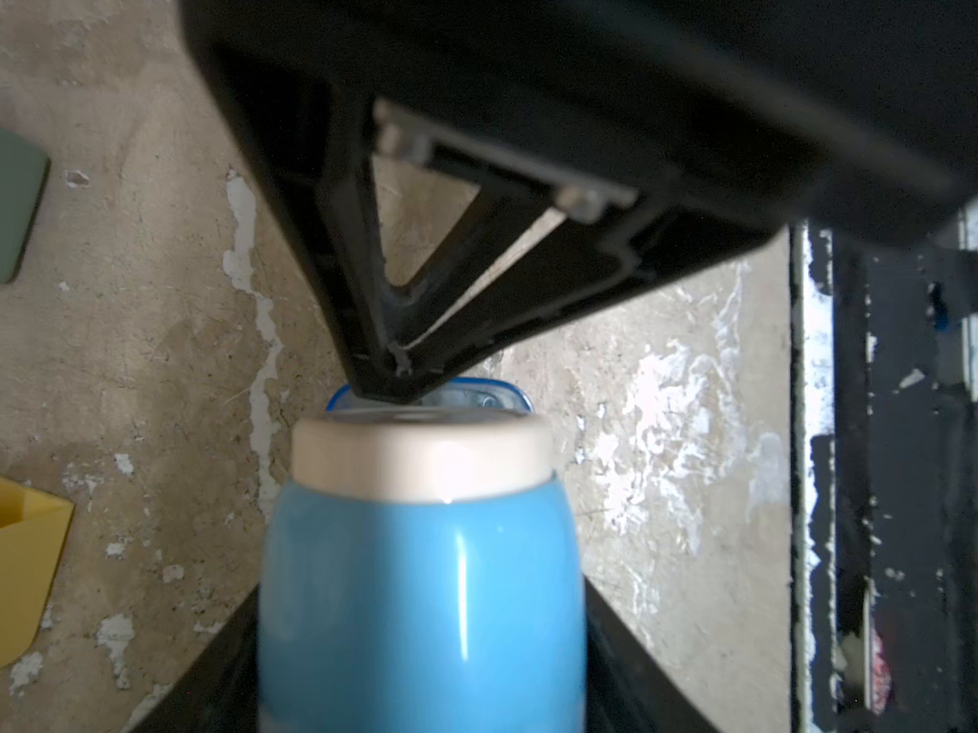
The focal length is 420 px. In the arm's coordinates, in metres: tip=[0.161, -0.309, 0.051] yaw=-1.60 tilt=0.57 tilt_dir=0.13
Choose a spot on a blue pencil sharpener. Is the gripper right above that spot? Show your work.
Blue pencil sharpener: at (422, 568)
Spot straight below the gripper: (429, 588)
Error right in the picture ≈ 0.003 m
Error up in the picture ≈ 0.020 m
Picture right, in the arm's axes = (cos(yaw), sin(yaw)) = (cos(-1.60), sin(-1.60)) = (-0.029, -1.000)
Picture up, in the arm's axes = (-sin(yaw), cos(yaw)) = (1.000, -0.029)
Move = error right * picture right + error up * picture up = 0.003 * (-0.029, -1.000) + 0.020 * (1.000, -0.029) = (0.020, -0.004) m
Goal = tip + move = (0.161, -0.309) + (0.020, -0.004) = (0.181, -0.313) m
Length of the move = sqrt(0.020^2 + (-0.004)^2) = 0.02040 m
Lined up (within 0.02 m)? 0.02040 >= 0.02, so no
